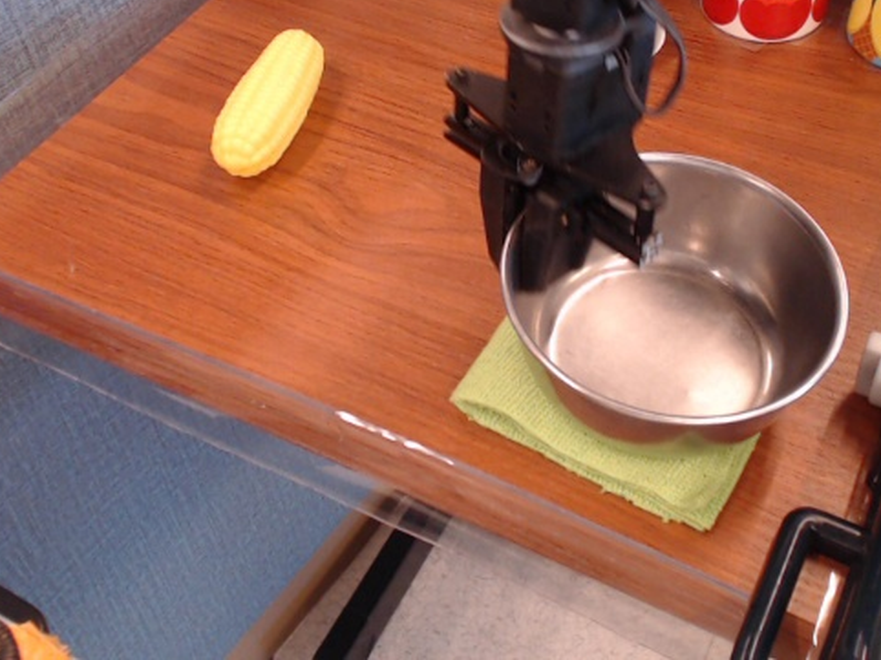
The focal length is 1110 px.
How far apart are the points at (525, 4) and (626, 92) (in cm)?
5.2
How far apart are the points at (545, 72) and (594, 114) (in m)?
0.026
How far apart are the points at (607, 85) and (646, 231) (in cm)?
5.0
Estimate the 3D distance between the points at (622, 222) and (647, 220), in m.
0.015
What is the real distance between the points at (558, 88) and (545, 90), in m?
0.006
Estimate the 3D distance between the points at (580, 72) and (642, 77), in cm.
3.5
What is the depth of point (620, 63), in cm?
36.8
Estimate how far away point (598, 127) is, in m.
0.378
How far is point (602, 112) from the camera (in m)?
0.375
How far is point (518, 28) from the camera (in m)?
0.348
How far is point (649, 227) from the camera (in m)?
0.366
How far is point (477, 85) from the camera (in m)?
0.406
